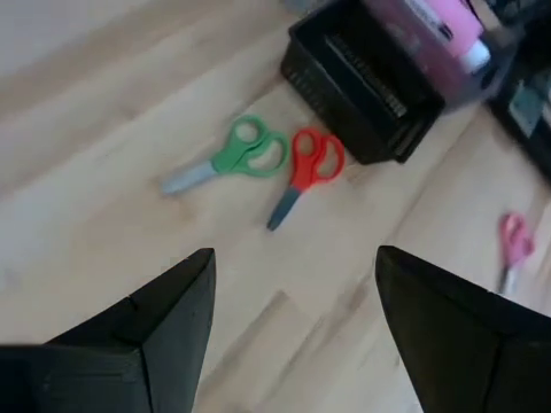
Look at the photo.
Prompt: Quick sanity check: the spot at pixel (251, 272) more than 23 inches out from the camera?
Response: No.

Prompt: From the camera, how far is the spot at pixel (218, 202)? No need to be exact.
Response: Roughly 12 inches.

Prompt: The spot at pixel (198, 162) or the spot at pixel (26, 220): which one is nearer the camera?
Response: The spot at pixel (26, 220).

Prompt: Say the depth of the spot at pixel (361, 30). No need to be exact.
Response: Roughly 15 inches.

